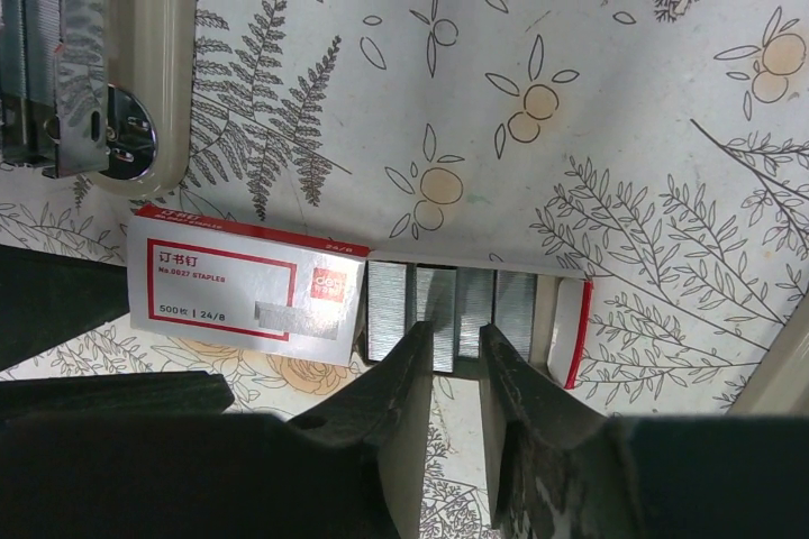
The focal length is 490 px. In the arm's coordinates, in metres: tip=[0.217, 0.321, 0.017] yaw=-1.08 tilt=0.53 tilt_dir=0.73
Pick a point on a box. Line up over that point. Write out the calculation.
Box: at (239, 285)
Going straight down, the gripper lands at: (456, 329)
Error right in the picture ≈ -0.064 m
Error up in the picture ≈ 0.016 m
Picture right, in the arm's axes = (cos(yaw), sin(yaw)) = (cos(-1.08), sin(-1.08)) = (0.471, -0.882)
Picture up, in the arm's axes = (-sin(yaw), cos(yaw)) = (0.882, 0.471)
Move = error right × picture right + error up × picture up = -0.064 × (0.471, -0.882) + 0.016 × (0.882, 0.471) = (-0.016, 0.064) m
Target = tip + move = (0.217, 0.321) + (-0.016, 0.064) = (0.201, 0.385) m
Length of the move = √((-0.016)² + 0.064²) = 0.066 m
Already lined up (within 0.02 m)? 0.066 ≥ 0.02, so no
